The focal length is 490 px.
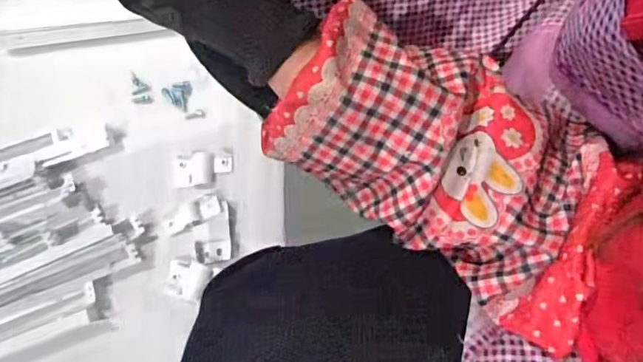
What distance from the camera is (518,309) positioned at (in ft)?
0.838

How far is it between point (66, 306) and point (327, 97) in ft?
2.051

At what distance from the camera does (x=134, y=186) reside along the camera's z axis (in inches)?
29.26

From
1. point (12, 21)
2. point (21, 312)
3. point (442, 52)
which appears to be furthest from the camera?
point (12, 21)

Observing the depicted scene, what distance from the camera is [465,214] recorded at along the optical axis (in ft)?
0.818

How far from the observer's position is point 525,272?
24.6 cm

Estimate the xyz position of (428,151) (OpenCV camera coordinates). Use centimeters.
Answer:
(5.2, -1.5, 24.2)

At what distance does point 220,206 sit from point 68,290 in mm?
238

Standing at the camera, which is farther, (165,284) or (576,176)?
(165,284)

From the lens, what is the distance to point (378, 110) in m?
0.235

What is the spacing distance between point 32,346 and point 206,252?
25.4 cm

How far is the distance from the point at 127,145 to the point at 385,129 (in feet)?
2.025

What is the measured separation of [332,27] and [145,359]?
0.939m

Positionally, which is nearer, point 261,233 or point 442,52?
point 442,52

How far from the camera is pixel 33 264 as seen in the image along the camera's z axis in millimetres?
683

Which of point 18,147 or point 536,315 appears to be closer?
point 536,315

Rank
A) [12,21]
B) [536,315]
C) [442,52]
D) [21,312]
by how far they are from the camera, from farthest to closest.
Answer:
[12,21] > [21,312] > [442,52] > [536,315]

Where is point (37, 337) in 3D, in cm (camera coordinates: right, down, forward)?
(-37.9, 20.8, 65.9)

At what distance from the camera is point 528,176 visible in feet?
0.811

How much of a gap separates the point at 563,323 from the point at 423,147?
0.108 m

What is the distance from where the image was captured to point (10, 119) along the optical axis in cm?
76.3

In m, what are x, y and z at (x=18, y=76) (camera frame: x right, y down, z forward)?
(-0.483, -0.166, 0.787)

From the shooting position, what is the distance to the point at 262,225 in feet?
2.296
